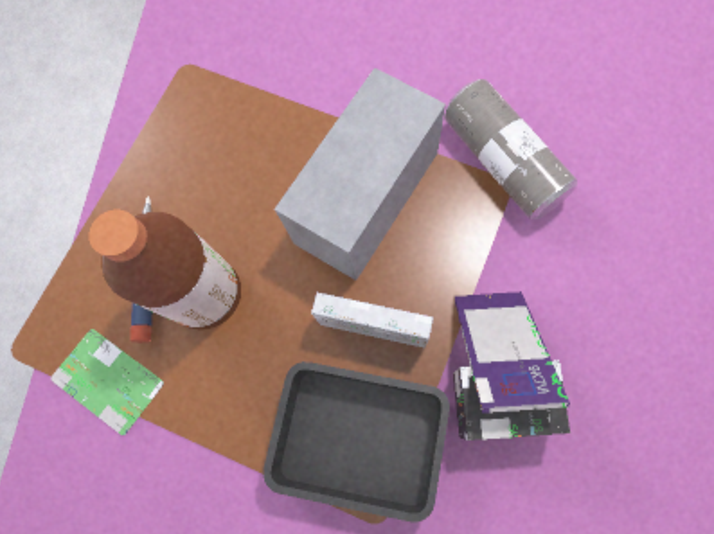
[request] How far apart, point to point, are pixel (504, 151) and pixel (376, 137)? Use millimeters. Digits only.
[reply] 119
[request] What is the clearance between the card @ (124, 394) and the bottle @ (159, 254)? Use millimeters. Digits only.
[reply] 48
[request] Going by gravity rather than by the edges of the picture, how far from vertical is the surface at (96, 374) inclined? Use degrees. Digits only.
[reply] 90
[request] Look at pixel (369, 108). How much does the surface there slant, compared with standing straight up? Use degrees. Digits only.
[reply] 90
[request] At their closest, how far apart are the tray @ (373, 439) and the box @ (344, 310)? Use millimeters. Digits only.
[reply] 34
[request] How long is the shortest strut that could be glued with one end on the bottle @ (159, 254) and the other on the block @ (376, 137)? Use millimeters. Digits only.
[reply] 58
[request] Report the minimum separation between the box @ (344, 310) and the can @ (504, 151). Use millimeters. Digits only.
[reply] 133
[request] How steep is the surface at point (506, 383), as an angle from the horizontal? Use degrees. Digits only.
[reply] 41
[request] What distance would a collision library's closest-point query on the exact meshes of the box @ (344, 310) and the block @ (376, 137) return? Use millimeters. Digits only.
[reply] 29
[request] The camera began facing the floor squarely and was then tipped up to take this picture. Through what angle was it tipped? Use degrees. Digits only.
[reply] 16
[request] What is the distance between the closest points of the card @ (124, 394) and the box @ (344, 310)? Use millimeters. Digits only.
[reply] 144
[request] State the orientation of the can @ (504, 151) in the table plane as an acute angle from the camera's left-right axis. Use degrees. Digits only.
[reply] 55
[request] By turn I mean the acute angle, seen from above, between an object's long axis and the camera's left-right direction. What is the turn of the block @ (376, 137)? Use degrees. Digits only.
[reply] 58
